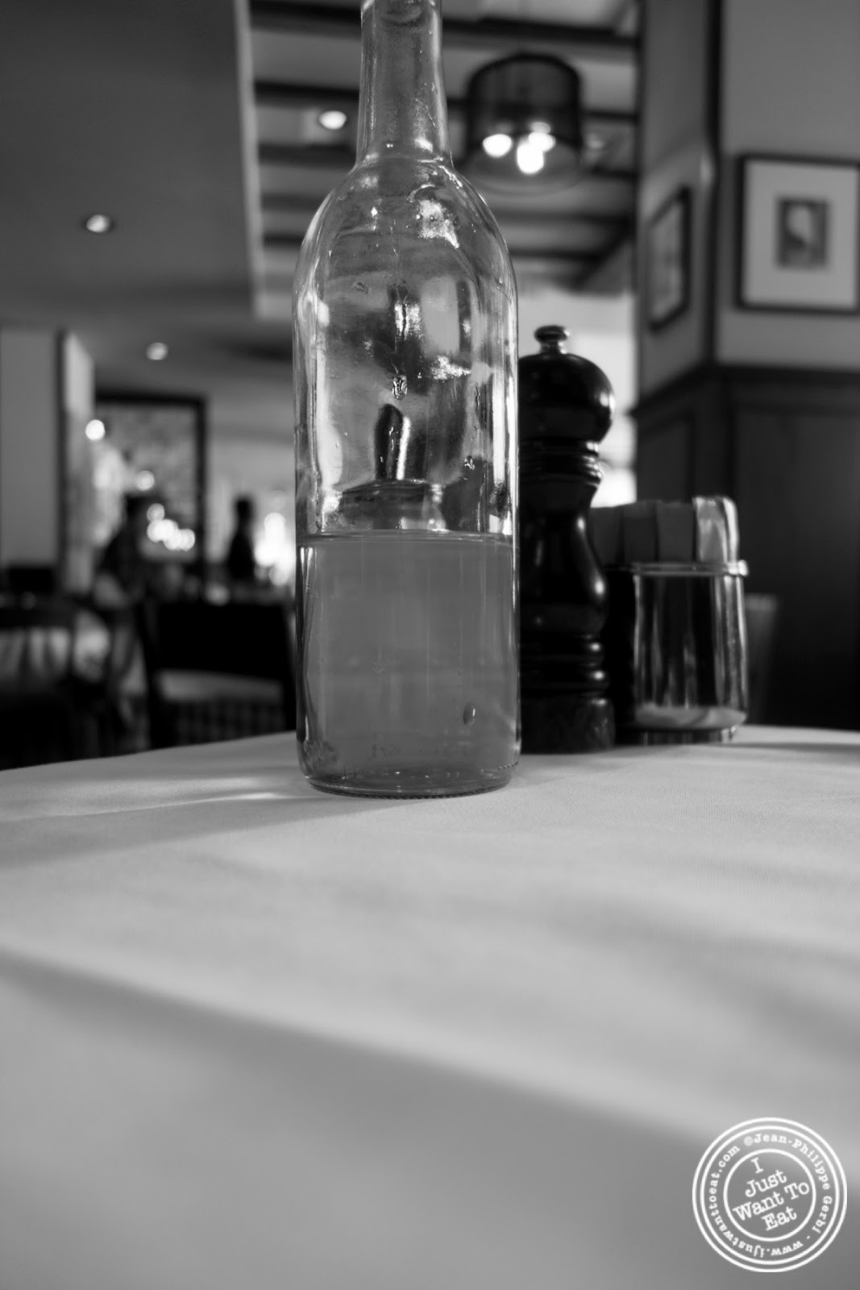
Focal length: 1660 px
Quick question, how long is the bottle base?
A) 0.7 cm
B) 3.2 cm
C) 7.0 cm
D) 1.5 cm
C
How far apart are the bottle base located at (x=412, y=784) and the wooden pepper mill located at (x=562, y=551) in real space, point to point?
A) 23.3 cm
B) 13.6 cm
B
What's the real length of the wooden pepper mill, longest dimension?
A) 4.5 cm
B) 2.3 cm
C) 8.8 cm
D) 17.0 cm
D
